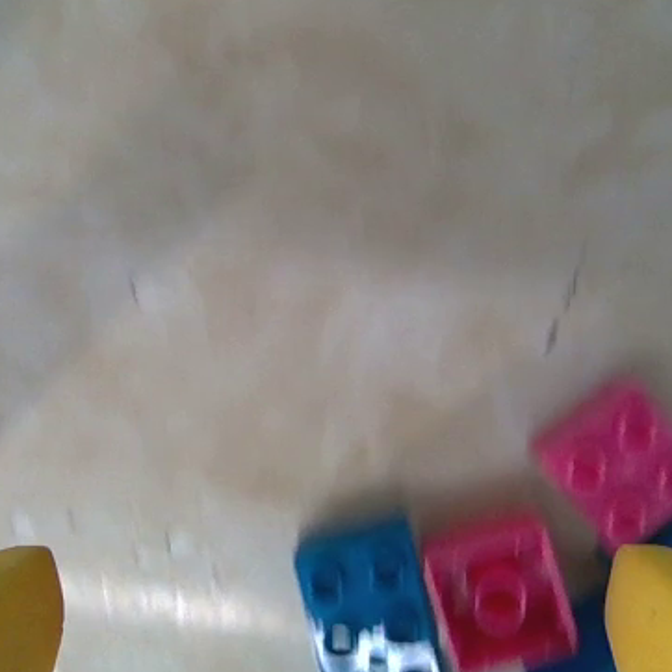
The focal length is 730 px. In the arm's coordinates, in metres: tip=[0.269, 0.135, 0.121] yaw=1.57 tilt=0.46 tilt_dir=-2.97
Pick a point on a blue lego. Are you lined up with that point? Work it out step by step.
Blue lego: pixel (368, 619)
Where the gripper would land: (366, 430)
Error right in the picture: about 0.001 m
Error up in the picture: about -0.045 m
Picture right, in the arm's axes = (cos(yaw), sin(yaw)) = (cos(1.57), sin(1.57)) = (0.001, 1.000)
Picture up, in the arm's axes = (-sin(yaw), cos(yaw)) = (-1.000, 0.001)
Move = error right * picture right + error up * picture up = 0.001 * (0.001, 1.000) + (-0.045) * (-1.000, 0.001) = (0.045, 0.001) m
Goal = tip + move = (0.269, 0.135) + (0.045, 0.001) = (0.314, 0.136) m
Distance to move = sqrt(0.045^2 + 0.001^2) = 0.045 m
Lined up (within 0.02 m)? 0.045 >= 0.02, so no
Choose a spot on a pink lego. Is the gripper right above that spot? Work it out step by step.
Pink lego: pixel (498, 593)
Where the gripper would land: (366, 430)
Error right in the picture: about 0.034 m
Error up in the picture: about -0.037 m
Picture right, in the arm's axes = (cos(yaw), sin(yaw)) = (cos(1.57), sin(1.57)) = (0.001, 1.000)
Picture up, in the arm's axes = (-sin(yaw), cos(yaw)) = (-1.000, 0.001)
Move = error right * picture right + error up * picture up = 0.034 * (0.001, 1.000) + (-0.037) * (-1.000, 0.001) = (0.037, 0.034) m
Goal = tip + move = (0.269, 0.135) + (0.037, 0.034) = (0.306, 0.169) m
Distance to move = sqrt(0.037^2 + 0.034^2) = 0.050 m
Lined up (within 0.02 m)? 0.050 >= 0.02, so no
